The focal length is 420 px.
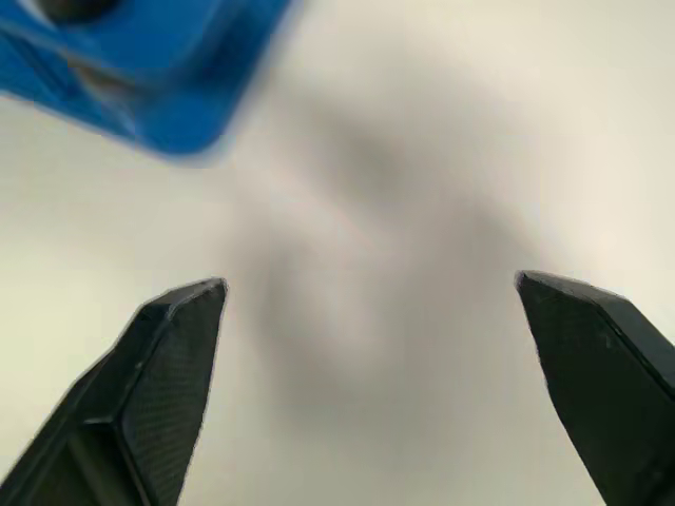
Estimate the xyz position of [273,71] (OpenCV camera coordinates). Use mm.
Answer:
(-21, -65, 153)

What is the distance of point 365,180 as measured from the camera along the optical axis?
0.485 feet

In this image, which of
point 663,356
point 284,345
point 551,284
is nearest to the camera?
point 663,356

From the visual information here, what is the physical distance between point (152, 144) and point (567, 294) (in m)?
0.129

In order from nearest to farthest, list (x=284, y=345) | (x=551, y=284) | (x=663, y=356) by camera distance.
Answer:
(x=663, y=356) → (x=551, y=284) → (x=284, y=345)

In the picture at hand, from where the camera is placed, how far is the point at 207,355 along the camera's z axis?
0.290 ft

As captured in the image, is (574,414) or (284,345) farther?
(284,345)

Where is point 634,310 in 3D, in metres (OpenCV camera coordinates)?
(0.051, 0.010, 0.069)

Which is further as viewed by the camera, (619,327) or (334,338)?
(334,338)

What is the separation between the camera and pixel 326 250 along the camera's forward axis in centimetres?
14.0

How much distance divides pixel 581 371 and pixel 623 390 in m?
0.010

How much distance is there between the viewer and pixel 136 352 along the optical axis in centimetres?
6.5

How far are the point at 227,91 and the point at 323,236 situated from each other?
0.060 metres

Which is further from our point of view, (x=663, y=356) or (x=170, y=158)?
(x=170, y=158)

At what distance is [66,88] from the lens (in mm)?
138

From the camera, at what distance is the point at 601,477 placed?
0.070 m

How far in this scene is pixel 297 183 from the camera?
0.145 m

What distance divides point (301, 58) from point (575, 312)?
127mm

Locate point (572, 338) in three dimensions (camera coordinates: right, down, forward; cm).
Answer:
(4.6, 1.7, 7.8)

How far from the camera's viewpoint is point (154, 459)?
64mm

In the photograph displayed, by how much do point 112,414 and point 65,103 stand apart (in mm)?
122

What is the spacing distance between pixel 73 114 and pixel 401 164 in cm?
11.3

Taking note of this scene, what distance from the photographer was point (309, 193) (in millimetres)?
145
